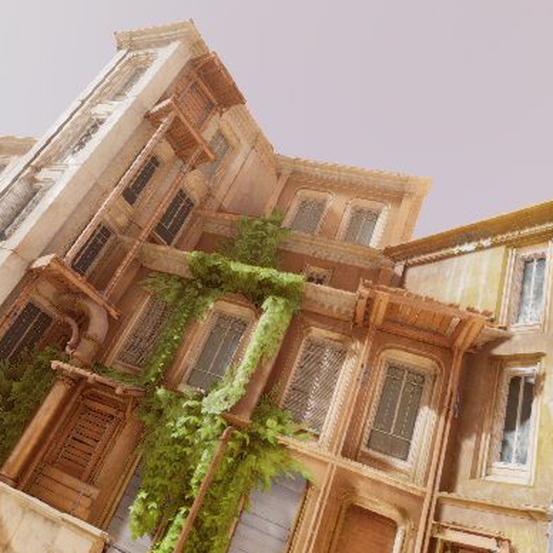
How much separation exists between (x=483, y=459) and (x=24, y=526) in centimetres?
973

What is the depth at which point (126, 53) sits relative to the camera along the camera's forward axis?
19904 millimetres

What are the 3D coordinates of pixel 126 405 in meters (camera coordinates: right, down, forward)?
(-4.28, 3.65, 12.18)

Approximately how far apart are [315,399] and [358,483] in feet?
7.65

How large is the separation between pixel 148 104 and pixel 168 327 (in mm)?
9044

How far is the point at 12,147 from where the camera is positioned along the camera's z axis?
24.1 m

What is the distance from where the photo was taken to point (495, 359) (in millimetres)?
12339

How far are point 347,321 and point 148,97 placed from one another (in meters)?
11.3

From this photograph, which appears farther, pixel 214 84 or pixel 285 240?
pixel 214 84

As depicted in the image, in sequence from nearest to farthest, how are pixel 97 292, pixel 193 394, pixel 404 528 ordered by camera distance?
1. pixel 404 528
2. pixel 193 394
3. pixel 97 292

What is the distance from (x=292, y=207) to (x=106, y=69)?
986cm

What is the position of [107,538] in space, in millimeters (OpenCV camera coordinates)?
(-2245, 3472, 5544)

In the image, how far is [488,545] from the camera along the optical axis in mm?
9229

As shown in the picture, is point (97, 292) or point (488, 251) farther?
point (488, 251)

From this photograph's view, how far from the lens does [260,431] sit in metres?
11.3

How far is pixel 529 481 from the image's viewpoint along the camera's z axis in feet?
32.8

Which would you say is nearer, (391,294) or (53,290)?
(391,294)

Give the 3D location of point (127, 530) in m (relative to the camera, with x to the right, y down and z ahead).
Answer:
(-3.65, 6.23, 10.30)

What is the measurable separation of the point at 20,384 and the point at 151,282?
5.03 m

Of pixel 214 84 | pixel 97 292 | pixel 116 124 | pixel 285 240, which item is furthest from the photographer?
pixel 214 84

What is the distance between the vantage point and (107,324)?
1291 cm

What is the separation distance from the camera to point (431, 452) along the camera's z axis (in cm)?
1124

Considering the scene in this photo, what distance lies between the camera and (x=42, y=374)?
1219 cm
